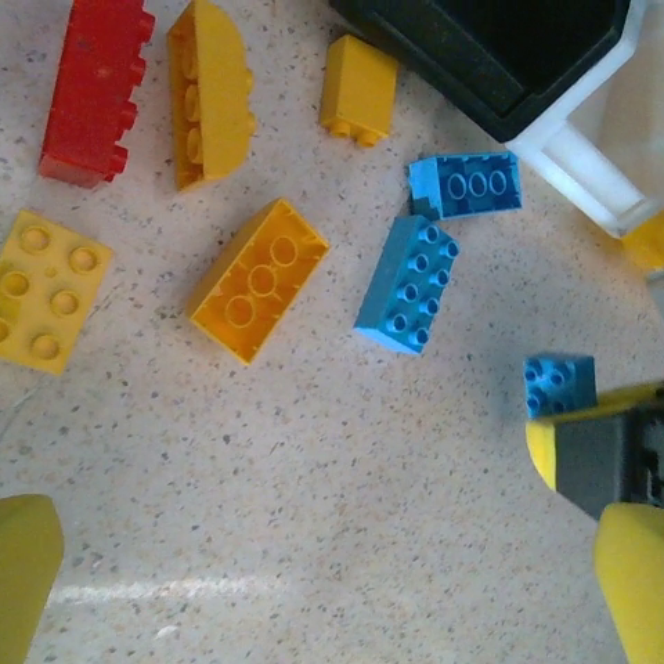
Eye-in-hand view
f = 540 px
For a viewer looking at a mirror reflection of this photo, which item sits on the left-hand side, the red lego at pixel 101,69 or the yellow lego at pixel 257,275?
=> the yellow lego
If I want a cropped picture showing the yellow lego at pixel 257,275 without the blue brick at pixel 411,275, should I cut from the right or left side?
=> right
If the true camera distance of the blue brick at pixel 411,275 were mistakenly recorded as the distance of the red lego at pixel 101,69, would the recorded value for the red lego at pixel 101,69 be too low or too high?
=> too high
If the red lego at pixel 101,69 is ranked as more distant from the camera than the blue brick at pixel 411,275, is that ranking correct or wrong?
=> wrong
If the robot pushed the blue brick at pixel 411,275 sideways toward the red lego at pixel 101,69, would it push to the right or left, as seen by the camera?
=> left
